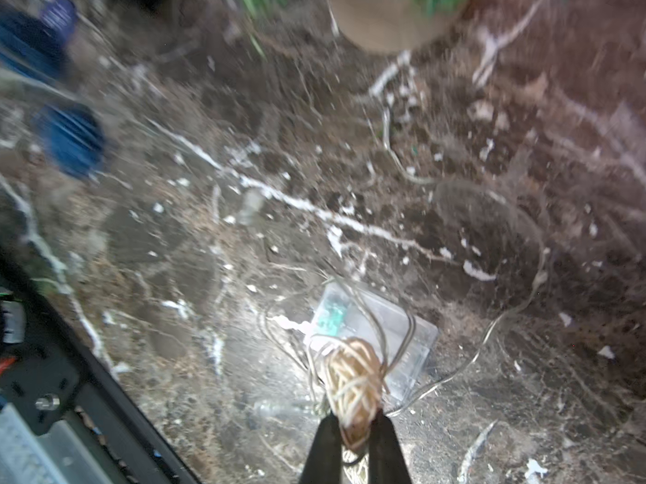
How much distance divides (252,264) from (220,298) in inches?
1.48

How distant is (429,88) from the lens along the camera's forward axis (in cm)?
21.9

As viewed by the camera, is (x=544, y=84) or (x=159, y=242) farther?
(x=159, y=242)

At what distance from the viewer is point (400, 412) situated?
202 mm

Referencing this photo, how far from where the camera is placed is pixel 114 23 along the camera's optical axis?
0.31 m

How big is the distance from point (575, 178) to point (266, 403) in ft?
0.84

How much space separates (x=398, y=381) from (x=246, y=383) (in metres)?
0.12

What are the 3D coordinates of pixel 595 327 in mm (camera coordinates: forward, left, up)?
(173, -167, -49)

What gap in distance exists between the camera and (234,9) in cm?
27.6

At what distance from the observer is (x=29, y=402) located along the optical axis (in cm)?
28.6

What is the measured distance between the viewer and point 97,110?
31.0 cm

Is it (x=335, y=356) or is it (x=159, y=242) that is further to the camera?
(x=159, y=242)

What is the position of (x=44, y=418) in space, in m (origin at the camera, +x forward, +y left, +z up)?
(0.283, 0.239, -0.144)

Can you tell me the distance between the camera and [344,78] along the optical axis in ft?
0.79

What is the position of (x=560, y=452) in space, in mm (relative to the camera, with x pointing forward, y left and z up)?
(171, -146, -120)

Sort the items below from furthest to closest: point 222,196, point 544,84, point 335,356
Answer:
1. point 222,196
2. point 544,84
3. point 335,356

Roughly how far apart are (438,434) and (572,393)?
86mm

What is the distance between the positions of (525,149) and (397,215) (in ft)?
0.30

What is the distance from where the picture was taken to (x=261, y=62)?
0.862 ft

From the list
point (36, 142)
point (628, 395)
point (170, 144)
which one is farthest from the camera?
point (36, 142)

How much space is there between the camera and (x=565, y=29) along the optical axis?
19.6 centimetres

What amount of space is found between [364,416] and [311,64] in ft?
0.79

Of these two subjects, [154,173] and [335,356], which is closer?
[335,356]
